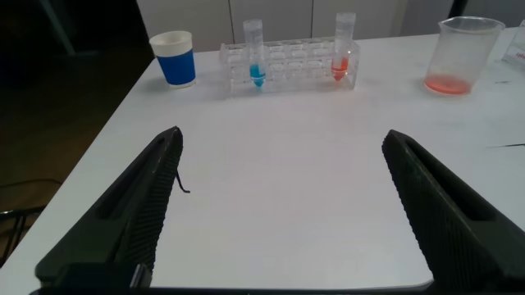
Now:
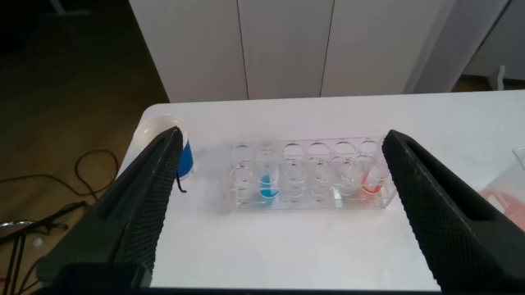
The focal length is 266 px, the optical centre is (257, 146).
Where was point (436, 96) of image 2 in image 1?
[393, 37]
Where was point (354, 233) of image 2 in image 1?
[328, 102]
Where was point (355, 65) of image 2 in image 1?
hidden
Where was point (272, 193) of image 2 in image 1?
[261, 78]
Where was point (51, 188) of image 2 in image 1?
[51, 191]
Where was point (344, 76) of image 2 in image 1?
hidden
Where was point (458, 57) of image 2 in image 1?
hidden
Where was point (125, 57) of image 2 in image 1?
[129, 84]
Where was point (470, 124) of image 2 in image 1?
[420, 48]
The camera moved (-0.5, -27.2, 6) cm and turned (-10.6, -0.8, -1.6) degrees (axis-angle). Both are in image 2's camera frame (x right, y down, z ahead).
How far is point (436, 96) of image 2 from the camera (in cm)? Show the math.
Same point in image 1: (393, 37)
Lens distortion: small
Corrected for the turn = (393, 37) rotated by (10.6, 0.8, 1.6) degrees = (416, -23)
Shift in y = -23 − 96 = -119 px
Pixels from centre = -23 − 146 = -169 px
Depth = (focal length × move down − pixels from centre × move ahead) ÷ shift = (266 × (-27.2) − (-169) × 6) ÷ (-119) = (-7235.2 − (-1014)) ÷ (-119) = -6221.2 ÷ (-119) = 52.3 cm
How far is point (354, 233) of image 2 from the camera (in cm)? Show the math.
Same point in image 1: (328, 102)
Lens distortion: small
Corrected for the turn = (328, 102) rotated by (10.6, 0.8, 1.6) degrees = (338, 51)
Shift in y = 51 − 233 = -182 px
Pixels from centre = 51 − 146 = -95 px
Depth = (focal length × move down − pixels from centre × move ahead) ÷ shift = (266 × (-27.2) − (-95) × 6) ÷ (-182) = (-7235.2 − (-570)) ÷ (-182) = -6665.2 ÷ (-182) = 36.6 cm
